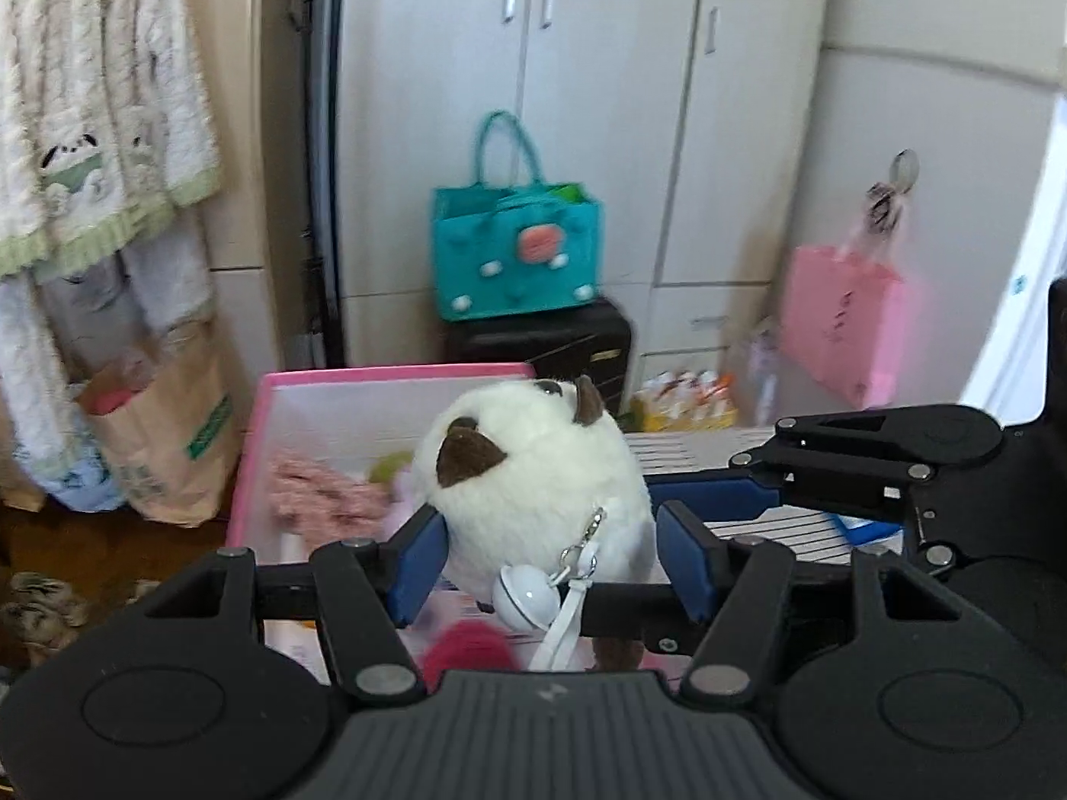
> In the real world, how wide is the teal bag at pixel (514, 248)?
Close to 28.8 centimetres.
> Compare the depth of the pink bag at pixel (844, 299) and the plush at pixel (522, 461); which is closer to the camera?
The plush is nearer the lens.
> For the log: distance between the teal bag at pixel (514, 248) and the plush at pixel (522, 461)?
It comes to 83.5 centimetres.
